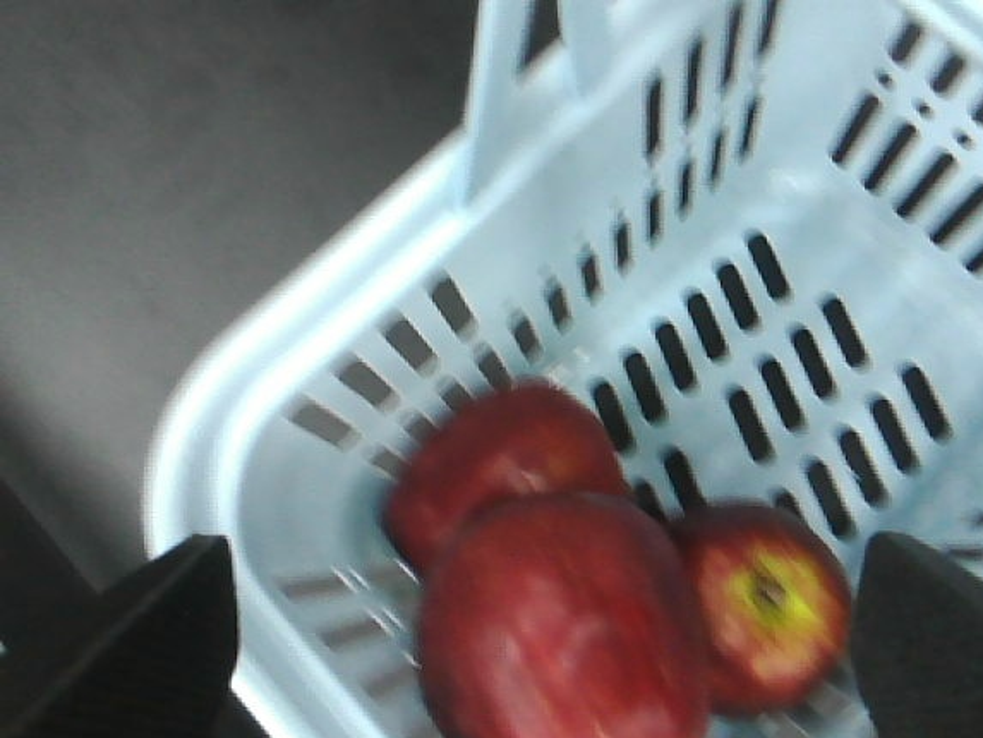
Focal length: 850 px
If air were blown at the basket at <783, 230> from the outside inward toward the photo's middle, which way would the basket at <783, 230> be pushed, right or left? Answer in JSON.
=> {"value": "left"}
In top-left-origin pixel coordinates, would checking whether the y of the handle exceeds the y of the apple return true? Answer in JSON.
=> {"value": "no"}
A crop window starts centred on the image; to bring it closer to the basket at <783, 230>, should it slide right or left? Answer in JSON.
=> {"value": "right"}
